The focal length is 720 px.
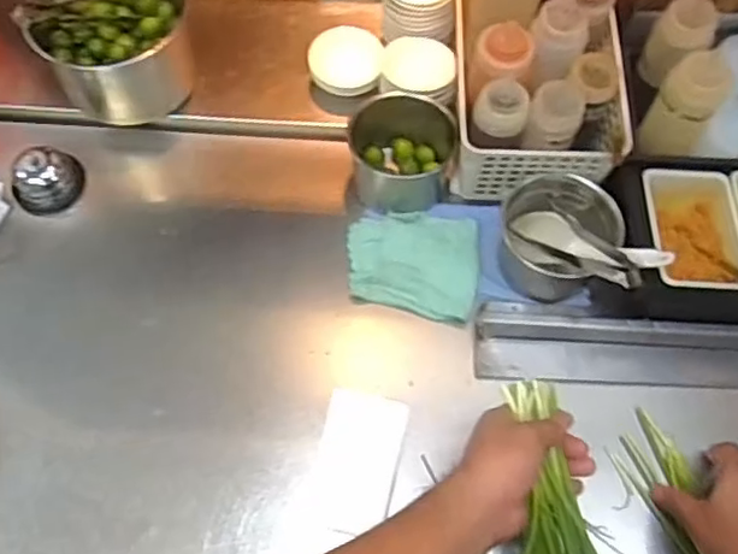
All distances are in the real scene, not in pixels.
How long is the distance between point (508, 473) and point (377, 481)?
190 mm

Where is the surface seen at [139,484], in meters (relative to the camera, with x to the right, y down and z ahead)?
(-0.217, 0.196, 0.685)

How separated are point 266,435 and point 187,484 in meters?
0.087

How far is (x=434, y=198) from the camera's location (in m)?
0.822

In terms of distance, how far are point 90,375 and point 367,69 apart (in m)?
0.450

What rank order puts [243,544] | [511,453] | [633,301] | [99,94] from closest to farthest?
[511,453], [243,544], [633,301], [99,94]

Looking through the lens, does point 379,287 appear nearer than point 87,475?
No

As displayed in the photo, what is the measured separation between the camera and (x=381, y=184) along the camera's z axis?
803mm

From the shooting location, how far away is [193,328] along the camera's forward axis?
2.515 ft

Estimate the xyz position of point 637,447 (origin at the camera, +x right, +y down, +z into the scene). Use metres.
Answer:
(0.261, 0.166, 0.704)

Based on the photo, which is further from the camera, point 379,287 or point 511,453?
point 379,287

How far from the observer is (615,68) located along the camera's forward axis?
2.426 ft

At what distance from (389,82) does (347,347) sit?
0.305 m

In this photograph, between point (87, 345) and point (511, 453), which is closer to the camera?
point (511, 453)

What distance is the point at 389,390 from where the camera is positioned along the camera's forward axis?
734mm

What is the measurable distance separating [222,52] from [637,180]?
1.745 ft

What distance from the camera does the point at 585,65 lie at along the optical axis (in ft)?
2.307

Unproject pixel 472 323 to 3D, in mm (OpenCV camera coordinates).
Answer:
(108, 48, 756)

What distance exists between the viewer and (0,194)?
813 millimetres

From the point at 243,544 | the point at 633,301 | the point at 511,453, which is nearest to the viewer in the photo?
the point at 511,453

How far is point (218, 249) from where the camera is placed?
82.3 cm

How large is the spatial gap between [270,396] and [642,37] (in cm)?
54.8

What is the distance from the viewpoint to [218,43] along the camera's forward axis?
3.055ft
